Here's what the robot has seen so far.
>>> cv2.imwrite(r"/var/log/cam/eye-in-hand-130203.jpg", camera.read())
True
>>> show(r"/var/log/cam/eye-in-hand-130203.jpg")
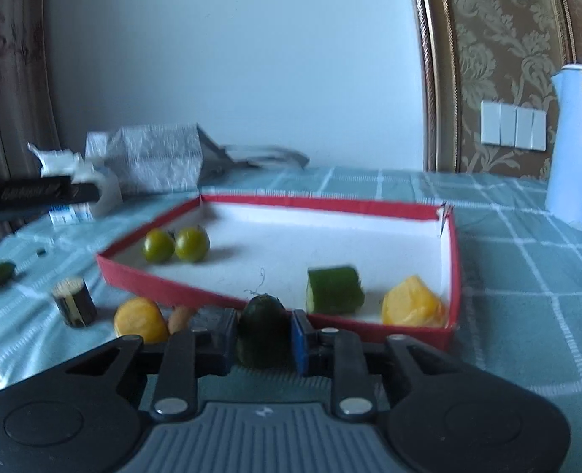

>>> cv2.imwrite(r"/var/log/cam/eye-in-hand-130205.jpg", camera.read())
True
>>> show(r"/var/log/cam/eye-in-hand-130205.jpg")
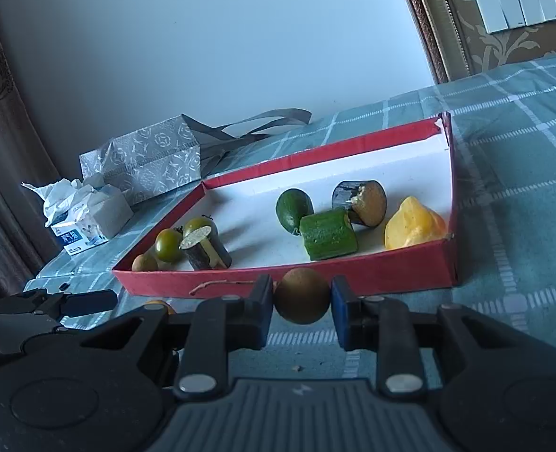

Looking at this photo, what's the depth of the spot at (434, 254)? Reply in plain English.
16.5 cm, roughly.

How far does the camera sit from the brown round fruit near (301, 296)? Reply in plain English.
12.4 cm, roughly.

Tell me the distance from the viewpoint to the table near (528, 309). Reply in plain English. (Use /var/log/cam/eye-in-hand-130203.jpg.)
Roughly 19.8 cm.

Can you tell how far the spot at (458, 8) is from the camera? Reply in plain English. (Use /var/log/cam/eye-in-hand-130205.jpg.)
Roughly 48.8 cm.

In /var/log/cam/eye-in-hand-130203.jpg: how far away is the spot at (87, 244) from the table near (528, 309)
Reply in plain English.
Straight line: 50.8 cm.

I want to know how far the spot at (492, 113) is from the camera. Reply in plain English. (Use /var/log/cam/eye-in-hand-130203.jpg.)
Its depth is about 52.3 cm.

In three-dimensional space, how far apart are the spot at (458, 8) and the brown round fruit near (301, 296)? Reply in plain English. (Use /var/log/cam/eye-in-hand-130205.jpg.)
About 63.6 cm apart.

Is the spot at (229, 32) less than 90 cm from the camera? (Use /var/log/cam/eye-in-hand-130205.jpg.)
yes

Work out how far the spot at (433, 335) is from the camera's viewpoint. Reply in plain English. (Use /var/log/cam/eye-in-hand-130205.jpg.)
8.3 cm, roughly.

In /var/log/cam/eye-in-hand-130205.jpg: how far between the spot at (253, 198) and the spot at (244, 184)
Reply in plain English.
Roughly 2.6 cm.

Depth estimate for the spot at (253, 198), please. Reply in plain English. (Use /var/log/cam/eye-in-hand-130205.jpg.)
Approximately 41.6 cm.

